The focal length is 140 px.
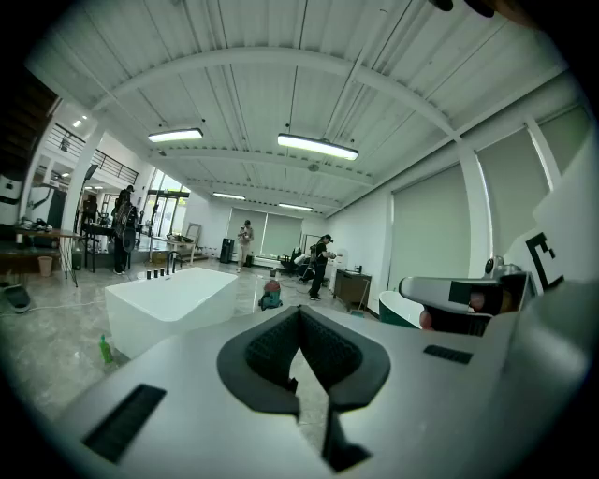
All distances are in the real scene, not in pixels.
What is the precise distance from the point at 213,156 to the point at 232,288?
275.0 cm

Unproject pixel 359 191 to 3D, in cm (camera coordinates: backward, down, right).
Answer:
(-375.2, -135.3, 172.0)

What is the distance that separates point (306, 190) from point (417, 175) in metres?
3.181

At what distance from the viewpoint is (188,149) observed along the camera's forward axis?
246.6cm

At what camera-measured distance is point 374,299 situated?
273.4 cm

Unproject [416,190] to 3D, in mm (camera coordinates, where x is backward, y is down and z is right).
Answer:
(-2239, -948, 2281)

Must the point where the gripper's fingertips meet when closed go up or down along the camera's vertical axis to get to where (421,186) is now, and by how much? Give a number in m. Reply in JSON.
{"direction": "up", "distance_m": 1.042}

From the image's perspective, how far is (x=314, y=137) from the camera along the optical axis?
2123 mm

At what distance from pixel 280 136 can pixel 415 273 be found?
318.3cm

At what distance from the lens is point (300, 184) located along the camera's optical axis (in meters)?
4.124

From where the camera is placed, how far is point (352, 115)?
155.3 cm

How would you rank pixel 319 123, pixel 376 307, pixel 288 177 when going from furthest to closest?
pixel 288 177 → pixel 376 307 → pixel 319 123

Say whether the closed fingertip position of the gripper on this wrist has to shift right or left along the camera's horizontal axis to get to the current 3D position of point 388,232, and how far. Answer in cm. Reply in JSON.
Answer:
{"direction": "right", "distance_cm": 193.5}

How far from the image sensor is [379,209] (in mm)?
3073

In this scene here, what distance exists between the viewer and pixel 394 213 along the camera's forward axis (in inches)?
110.44

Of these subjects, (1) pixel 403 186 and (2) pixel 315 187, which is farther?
(2) pixel 315 187

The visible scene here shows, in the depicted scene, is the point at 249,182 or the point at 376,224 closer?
the point at 376,224

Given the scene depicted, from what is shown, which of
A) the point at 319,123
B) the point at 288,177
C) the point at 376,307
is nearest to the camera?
the point at 319,123

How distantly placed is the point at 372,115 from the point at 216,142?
114.27 inches

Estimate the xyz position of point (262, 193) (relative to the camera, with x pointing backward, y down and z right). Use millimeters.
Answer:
(-4769, -1603, -1300)

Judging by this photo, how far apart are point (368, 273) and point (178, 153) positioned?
5.364 meters

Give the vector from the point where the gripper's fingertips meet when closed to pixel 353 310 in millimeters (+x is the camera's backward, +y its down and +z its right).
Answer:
(-2635, 1484, 1145)

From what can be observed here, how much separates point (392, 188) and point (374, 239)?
4.093 ft

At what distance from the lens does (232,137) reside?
222.3cm

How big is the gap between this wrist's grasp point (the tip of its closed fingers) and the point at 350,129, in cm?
257.3

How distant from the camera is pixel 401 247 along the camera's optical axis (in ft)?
8.212
